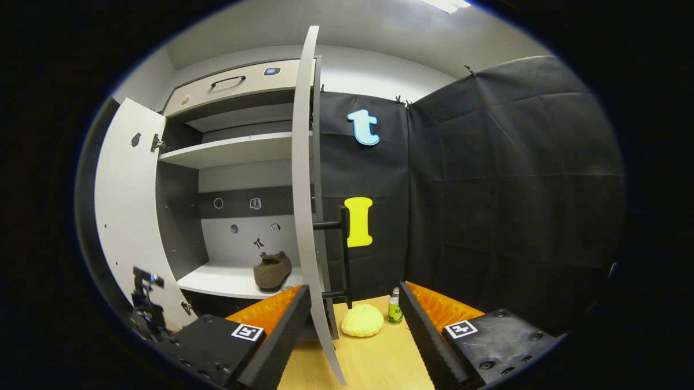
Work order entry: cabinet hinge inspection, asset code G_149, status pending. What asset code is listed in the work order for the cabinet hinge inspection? The asset code listed is G_149.
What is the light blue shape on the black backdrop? It is a letter t.
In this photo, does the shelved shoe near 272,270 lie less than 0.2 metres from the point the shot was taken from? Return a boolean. False
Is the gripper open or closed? The gripper is open.
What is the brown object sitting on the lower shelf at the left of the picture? It looks like a brown shoe.
